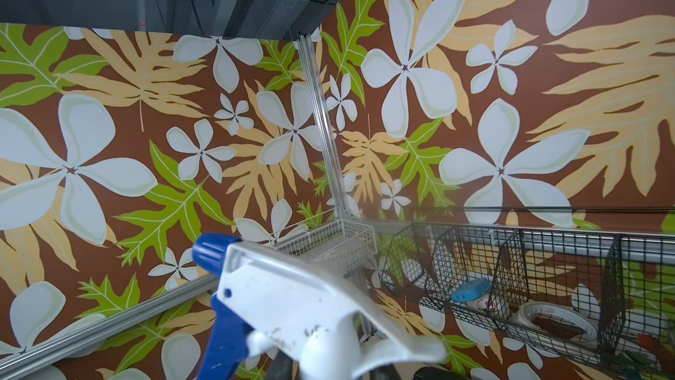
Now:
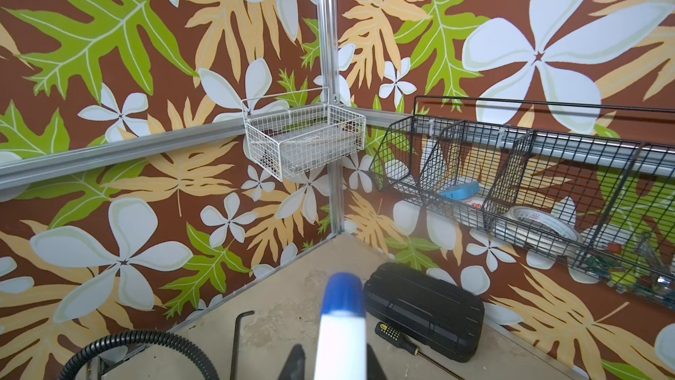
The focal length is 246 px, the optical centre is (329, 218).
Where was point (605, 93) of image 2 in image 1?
[568, 194]
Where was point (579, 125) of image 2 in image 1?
[559, 220]
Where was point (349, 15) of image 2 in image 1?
[347, 154]
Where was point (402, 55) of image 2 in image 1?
[393, 178]
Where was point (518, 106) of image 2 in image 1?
[500, 209]
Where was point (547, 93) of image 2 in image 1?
[519, 196]
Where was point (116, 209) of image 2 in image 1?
[167, 346]
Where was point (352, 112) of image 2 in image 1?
[362, 224]
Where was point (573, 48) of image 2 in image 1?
[525, 164]
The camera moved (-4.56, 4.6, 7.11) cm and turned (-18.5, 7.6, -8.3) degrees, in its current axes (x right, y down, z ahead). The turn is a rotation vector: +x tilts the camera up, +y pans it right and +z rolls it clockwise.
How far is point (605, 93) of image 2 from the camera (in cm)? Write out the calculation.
Match in image 1: (568, 194)
Lens distortion: small, but non-square pixels can throw off triangulation
Depth ≈ 33.4 cm
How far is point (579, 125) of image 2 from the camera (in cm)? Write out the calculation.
Match in image 1: (559, 220)
Lens distortion: small
With the camera's turn undone = (559, 220) rotated by (18.5, -7.6, 8.3) degrees = (513, 172)
Shift in x = 513 - 579 = -66 px
Pixels from centre = 513 - 329 = 184 px
Depth = (focal length · move right - pixels from centre · move ahead) / shift = (246 · (-4.56) - 184 · 7.11) / (-66) = (-1121.76 - 1308.24) / (-66) = -2430 / (-66) = 36.8 cm
